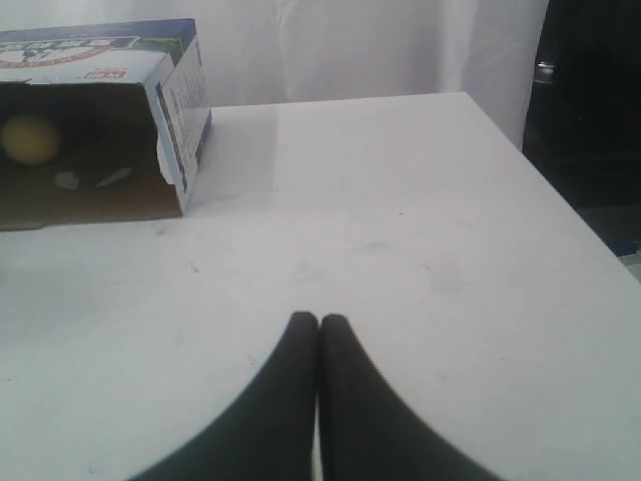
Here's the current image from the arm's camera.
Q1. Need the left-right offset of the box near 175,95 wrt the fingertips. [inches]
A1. left 5.2 inches

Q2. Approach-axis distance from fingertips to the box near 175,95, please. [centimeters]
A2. 38.3 centimeters

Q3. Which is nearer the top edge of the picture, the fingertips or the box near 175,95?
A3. the box near 175,95

